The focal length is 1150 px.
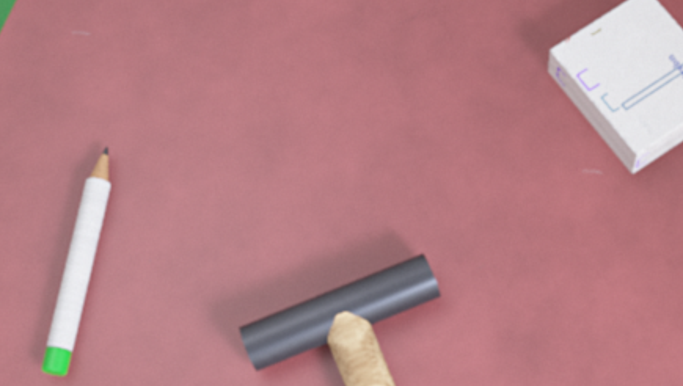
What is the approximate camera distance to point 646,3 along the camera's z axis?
2.219 ft

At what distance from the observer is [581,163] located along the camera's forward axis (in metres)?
0.67

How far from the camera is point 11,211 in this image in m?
0.71

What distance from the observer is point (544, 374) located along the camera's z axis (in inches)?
24.71

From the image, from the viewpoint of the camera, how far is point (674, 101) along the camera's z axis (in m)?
0.65

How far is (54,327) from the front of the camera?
26.03 inches

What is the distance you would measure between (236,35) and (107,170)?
0.385 feet

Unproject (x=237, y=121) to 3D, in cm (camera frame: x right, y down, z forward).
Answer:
(-6.2, -4.3, 71.1)

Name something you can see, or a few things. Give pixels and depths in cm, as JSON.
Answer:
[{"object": "box", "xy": [639, 80], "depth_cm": 65.8}, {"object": "marker", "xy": [77, 270], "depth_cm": 67.2}]

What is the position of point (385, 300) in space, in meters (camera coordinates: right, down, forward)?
(0.024, 0.059, 0.630)

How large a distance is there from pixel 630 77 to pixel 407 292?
0.18m

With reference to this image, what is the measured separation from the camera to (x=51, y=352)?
2.149ft

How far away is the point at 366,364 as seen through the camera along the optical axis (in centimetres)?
61.7

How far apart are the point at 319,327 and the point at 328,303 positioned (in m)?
0.01
